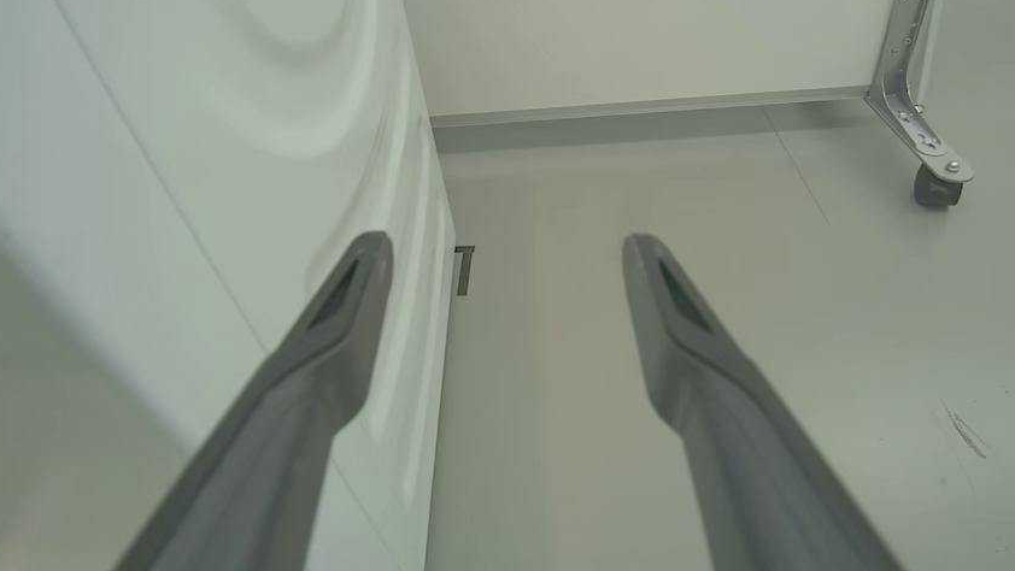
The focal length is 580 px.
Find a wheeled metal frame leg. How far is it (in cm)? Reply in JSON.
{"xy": [948, 174], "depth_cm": 66.5}
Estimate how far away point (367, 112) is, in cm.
42.9
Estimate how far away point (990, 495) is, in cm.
45.8
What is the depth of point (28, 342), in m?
0.157
